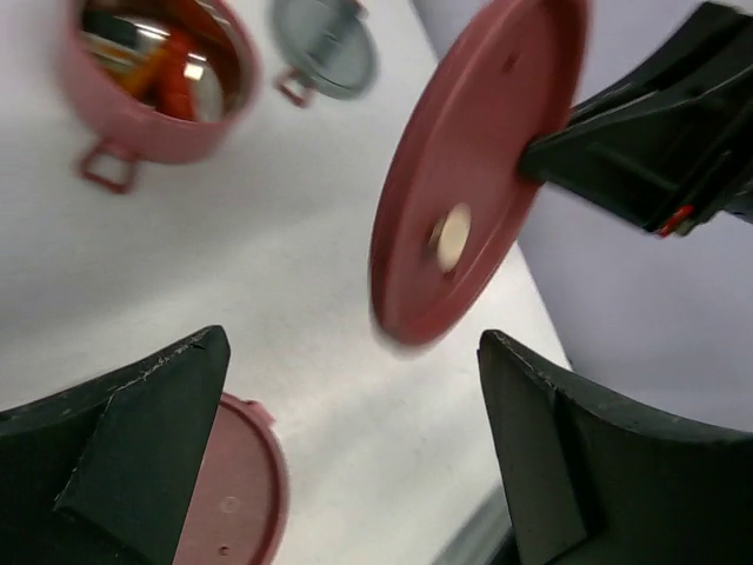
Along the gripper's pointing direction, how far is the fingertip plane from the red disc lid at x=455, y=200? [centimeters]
5.9 centimeters
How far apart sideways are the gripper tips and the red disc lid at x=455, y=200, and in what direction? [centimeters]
3.9 centimeters to the right
